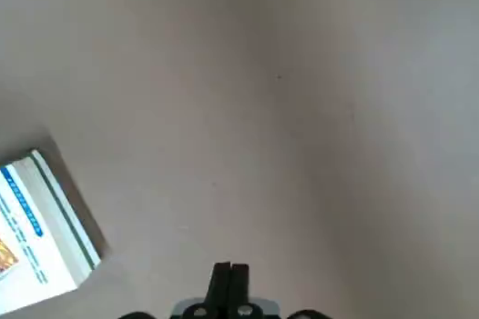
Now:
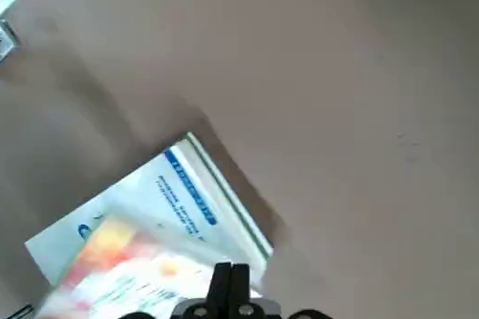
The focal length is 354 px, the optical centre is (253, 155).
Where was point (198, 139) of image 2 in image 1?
[42, 156]
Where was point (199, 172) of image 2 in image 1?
[34, 189]
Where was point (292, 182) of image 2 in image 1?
[123, 206]
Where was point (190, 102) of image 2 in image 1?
[39, 123]
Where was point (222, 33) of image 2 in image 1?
[75, 69]
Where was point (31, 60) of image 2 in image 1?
out of view
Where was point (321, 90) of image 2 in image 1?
[155, 135]
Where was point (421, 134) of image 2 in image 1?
[231, 184]
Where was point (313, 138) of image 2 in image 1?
[144, 173]
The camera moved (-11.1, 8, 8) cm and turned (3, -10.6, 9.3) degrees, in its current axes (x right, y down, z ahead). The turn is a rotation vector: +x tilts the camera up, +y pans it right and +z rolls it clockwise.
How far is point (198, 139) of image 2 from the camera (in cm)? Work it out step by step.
Match in image 1: (42, 156)
Lens distortion: small
Corrected for the turn = (42, 156) rotated by (-3, 10.6, -9.3) degrees = (126, 200)
Disparity in x = 126 − 198 = -72 px
Pixels from centre = 126 − 253 = -127 px
Depth = (focal length × move right − pixels from centre × move ahead) ÷ disparity = (354 × (-11.1) − (-127) × 8) ÷ (-72) = (-3929.4 − (-1016)) ÷ (-72) = -2913.4 ÷ (-72) = 40.5 cm
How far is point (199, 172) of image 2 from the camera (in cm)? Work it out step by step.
Match in image 1: (34, 189)
Lens distortion: small
Corrected for the turn = (34, 189) rotated by (-3, 10.6, -9.3) degrees = (123, 231)
Disparity in x = 123 − 199 = -76 px
Pixels from centre = 123 − 253 = -130 px
Depth = (focal length × move right − pixels from centre × move ahead) ÷ disparity = (354 × (-11.1) − (-130) × 8) ÷ (-76) = (-3929.4 − (-1040)) ÷ (-76) = -2889.4 ÷ (-76) = 38.0 cm
